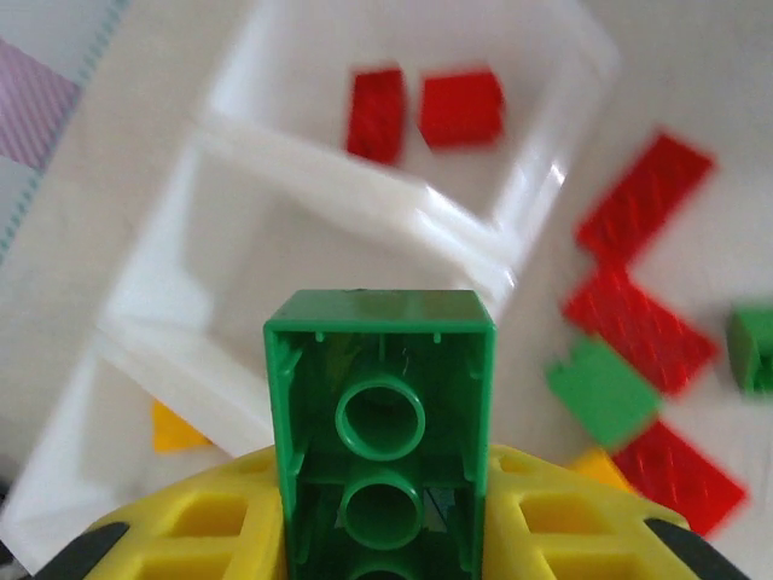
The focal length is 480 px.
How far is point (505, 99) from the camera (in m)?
0.27
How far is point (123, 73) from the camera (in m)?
0.41
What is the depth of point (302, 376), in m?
0.07
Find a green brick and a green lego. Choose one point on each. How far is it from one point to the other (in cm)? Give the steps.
Green brick: at (750, 329), depth ~ 19.8 cm
Green lego: at (379, 373), depth ~ 7.1 cm
Difference across the image ~ 15.7 cm
Depth difference = 19.8 - 7.1 = 12.7 cm
Straight-line distance = sqrt(difference across the image**2 + depth difference**2) = sqrt(15.7**2 + 12.7**2) = 20.2 cm
